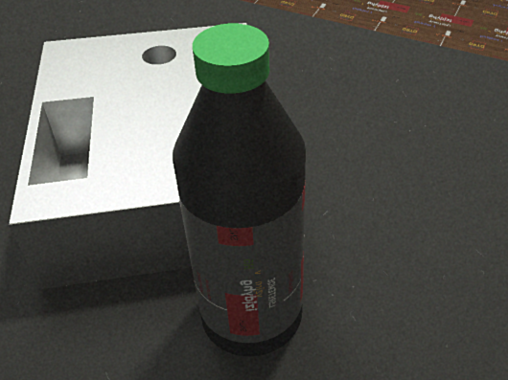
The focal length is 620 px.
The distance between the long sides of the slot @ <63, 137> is 3.4 cm.
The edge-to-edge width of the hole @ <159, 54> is 2.6 cm.
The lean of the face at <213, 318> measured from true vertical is 0 degrees.
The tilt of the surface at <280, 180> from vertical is 24 degrees.
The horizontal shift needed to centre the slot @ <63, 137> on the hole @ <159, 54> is 10.4 cm.
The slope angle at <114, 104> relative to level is 0 degrees.
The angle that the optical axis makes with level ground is 46 degrees.
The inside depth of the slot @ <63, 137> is 5.0 cm.
